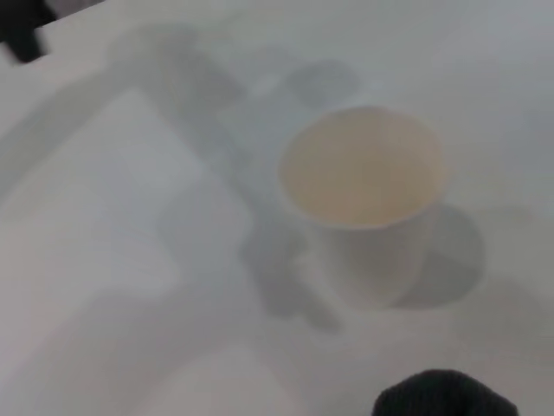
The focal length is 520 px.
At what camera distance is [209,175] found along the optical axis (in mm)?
364

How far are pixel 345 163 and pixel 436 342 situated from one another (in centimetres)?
10.0

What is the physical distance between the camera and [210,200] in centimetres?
34.9

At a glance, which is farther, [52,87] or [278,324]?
[52,87]

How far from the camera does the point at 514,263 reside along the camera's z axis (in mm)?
279

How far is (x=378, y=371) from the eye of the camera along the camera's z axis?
0.26 metres

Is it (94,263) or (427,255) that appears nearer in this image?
(427,255)

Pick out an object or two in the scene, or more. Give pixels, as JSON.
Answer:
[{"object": "rag", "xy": [446, 396]}]

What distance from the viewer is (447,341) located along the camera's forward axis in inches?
10.26

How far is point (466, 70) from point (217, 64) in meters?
0.20

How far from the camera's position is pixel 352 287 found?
0.27 metres

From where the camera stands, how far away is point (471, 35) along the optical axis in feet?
1.32

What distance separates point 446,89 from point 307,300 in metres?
0.19

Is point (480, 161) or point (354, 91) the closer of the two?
point (480, 161)

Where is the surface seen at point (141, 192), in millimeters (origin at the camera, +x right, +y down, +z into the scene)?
(-99, -12, 367)

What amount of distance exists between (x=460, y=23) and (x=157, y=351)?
0.33 m

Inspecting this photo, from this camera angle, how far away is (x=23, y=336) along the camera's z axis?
0.31m

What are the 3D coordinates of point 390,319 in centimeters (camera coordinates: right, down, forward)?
(5.6, 5.7, 27.3)
